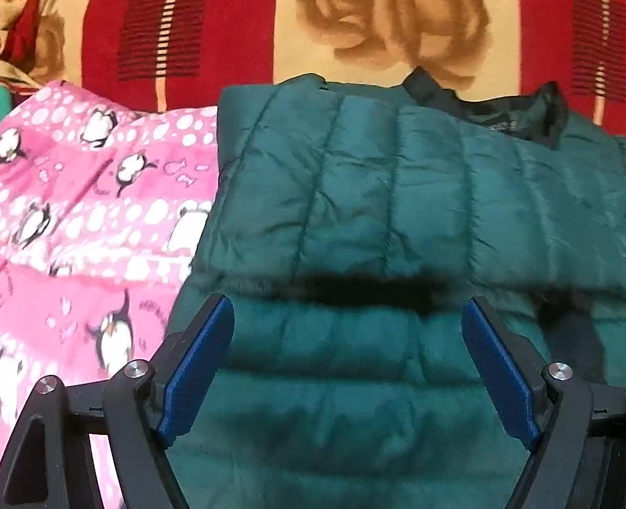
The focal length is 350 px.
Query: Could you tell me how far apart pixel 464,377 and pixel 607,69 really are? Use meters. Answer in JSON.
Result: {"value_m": 0.405}
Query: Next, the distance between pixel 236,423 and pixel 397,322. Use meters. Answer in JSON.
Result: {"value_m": 0.095}
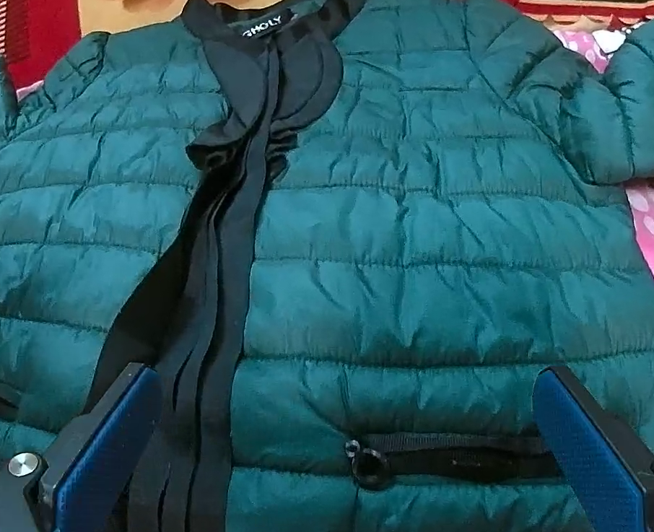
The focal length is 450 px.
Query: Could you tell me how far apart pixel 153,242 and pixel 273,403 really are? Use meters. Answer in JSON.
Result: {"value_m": 0.106}
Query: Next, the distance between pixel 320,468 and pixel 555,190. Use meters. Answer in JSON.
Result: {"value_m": 0.184}
